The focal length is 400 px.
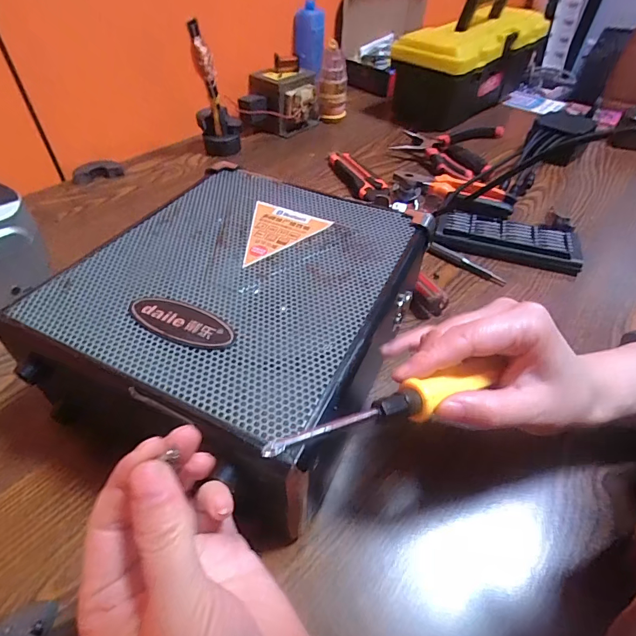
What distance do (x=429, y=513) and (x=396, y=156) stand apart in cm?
51.8

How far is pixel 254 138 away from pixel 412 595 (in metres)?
0.62

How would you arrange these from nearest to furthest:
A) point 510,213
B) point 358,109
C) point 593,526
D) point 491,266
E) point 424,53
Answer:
point 593,526, point 491,266, point 510,213, point 424,53, point 358,109

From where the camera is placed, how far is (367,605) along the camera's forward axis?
22.5 cm

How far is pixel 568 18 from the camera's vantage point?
111.1cm

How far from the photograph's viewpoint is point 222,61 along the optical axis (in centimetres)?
128.1

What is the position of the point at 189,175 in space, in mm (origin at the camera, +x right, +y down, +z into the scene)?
(-185, -205, 569)

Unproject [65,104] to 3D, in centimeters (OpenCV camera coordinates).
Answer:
(-38.3, -32.3, 60.0)

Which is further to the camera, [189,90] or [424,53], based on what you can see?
[424,53]

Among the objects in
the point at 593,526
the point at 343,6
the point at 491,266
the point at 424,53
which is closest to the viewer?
the point at 593,526

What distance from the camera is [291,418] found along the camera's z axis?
195mm

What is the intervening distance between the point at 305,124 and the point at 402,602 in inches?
26.14

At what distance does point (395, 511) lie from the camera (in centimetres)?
26.3

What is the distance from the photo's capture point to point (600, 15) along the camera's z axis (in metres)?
1.11

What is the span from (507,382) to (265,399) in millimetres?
129

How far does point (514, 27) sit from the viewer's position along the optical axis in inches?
24.36

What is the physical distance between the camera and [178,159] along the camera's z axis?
58.5cm

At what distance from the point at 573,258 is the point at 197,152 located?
1.741 ft

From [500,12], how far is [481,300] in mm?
556

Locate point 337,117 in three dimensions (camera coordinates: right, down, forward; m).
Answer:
(0.034, -0.355, 0.701)

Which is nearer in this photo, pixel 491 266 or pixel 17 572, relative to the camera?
pixel 17 572

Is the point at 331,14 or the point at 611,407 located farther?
the point at 331,14

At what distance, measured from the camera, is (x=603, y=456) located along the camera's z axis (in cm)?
28.5
